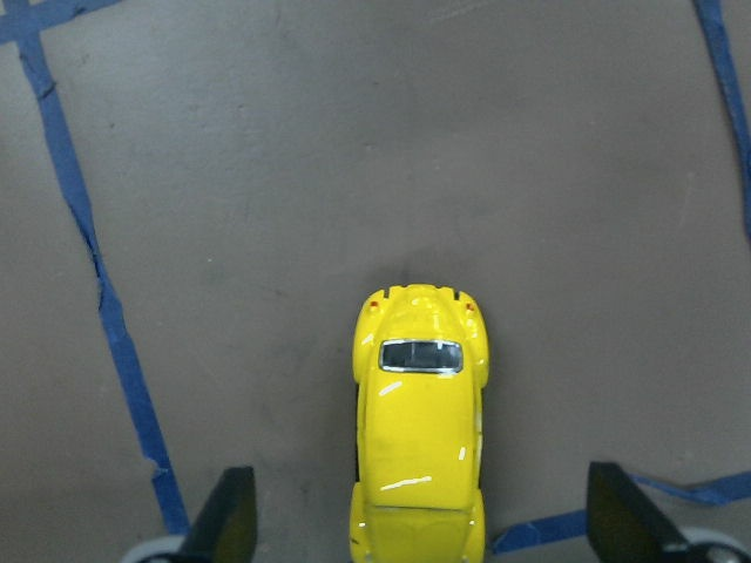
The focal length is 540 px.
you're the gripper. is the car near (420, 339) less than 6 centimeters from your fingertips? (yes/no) Yes.
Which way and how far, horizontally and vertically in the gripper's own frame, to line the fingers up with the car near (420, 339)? 0.2 centimeters to the right; 3.8 centimeters up.
